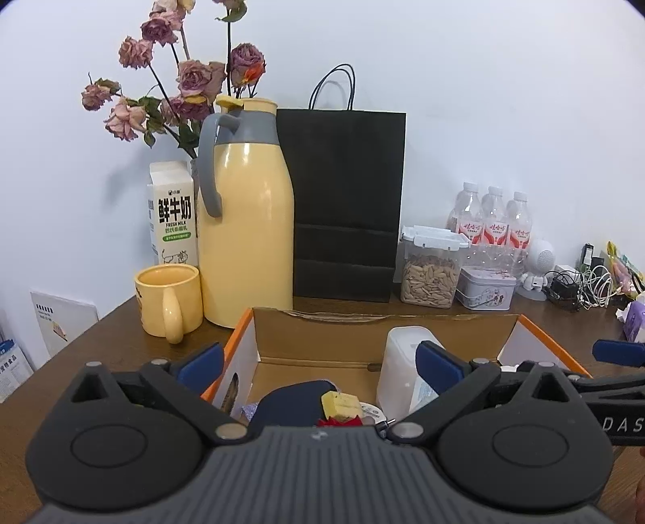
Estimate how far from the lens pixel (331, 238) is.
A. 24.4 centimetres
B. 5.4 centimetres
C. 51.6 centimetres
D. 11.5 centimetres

C

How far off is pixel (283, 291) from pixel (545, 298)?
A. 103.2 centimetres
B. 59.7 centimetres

B

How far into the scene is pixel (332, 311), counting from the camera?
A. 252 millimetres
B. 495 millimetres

B

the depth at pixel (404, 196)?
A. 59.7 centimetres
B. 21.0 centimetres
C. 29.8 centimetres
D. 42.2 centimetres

A

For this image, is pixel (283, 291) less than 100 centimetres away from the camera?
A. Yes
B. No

A

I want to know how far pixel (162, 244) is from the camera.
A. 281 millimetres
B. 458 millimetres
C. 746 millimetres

B

